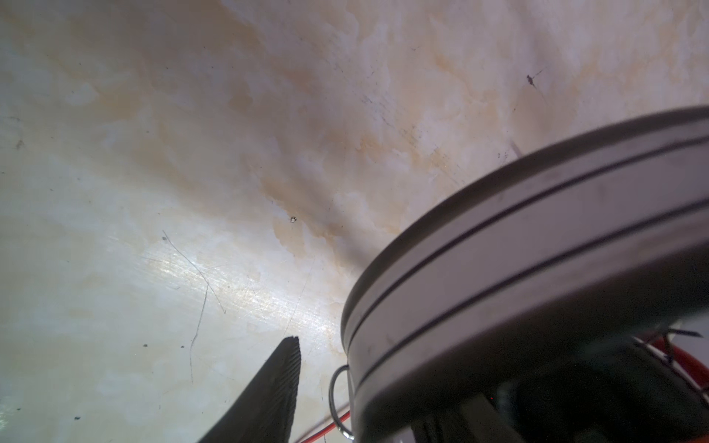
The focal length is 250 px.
<question>Quick one: how much further out is point column 632, row 62 than point column 327, row 38?</question>
<answer>Approximately 99 millimetres.</answer>
<question>Quick one: how much further out is point column 563, row 114 than point column 312, row 306?</question>
<answer>Approximately 48 millimetres.</answer>
<question>Quick one: how much further out is point column 590, row 45 than point column 339, row 188?</question>
<answer>Approximately 53 millimetres.</answer>
<question>Estimate the camera's range to point column 90, row 324.</question>
<answer>127 millimetres or so.</answer>
